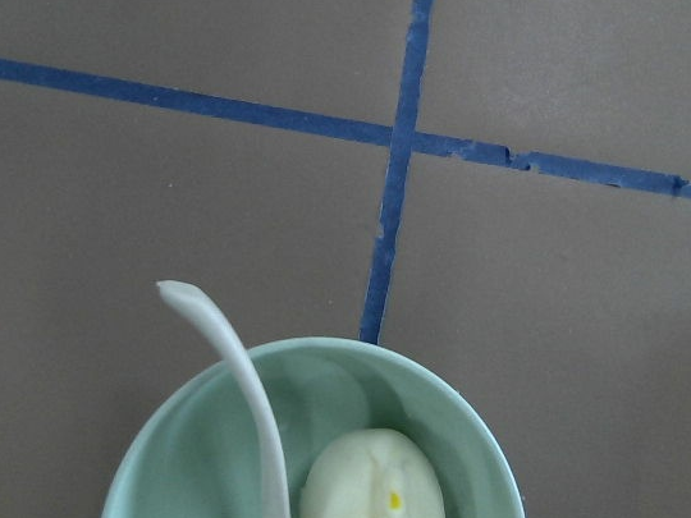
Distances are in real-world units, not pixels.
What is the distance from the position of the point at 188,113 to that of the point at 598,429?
22.6 cm

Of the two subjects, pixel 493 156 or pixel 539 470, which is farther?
pixel 493 156

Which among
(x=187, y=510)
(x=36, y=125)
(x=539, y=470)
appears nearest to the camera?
(x=187, y=510)

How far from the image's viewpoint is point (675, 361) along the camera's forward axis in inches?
10.07

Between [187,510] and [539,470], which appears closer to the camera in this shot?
[187,510]

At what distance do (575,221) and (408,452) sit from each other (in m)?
0.13

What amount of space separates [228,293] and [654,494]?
7.82 inches

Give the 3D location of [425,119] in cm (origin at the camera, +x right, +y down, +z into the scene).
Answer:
(3.7, -6.4, 27.1)

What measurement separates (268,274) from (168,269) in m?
0.04

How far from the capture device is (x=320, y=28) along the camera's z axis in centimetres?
27.7

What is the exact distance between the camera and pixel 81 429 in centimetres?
24.4

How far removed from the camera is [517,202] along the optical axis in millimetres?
266

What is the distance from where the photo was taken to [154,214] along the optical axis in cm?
26.0

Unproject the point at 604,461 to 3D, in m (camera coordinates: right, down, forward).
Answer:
(0.109, 0.085, 0.248)

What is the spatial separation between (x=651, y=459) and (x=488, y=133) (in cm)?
15.8

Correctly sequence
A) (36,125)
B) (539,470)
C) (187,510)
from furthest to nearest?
1. (36,125)
2. (539,470)
3. (187,510)

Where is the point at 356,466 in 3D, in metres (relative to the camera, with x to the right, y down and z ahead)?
(0.004, 0.075, 0.213)

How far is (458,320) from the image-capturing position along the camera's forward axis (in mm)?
256

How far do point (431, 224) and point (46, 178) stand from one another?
0.17 meters

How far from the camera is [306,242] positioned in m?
0.26

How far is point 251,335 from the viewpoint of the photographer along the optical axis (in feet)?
0.83

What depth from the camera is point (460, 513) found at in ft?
0.73

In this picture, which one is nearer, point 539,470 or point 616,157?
point 539,470
